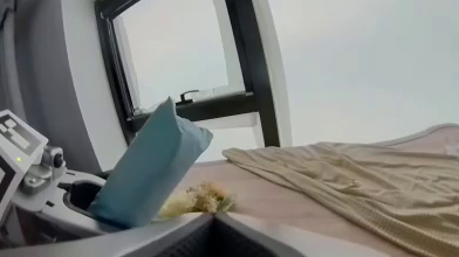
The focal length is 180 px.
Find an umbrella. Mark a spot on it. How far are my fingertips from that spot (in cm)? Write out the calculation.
Where the fingertips would meet: at (200, 207), depth ≈ 10.7 cm
Umbrella: at (150, 168), depth ≈ 14.6 cm
Forward = object depth - fingertip depth = 14.6 - 10.7 = 3.9 cm
Right of the fingertips ≈ -4.6 cm
Down from the fingertips ≈ -1.5 cm
Straight-line distance = sqrt(forward^2 + right^2 + down^2) = sqrt(3.9^2 + (-4.6)^2 + (-1.5)^2) = 6.2 cm
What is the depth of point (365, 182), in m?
0.301
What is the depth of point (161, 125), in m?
0.151
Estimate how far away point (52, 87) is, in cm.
92.7
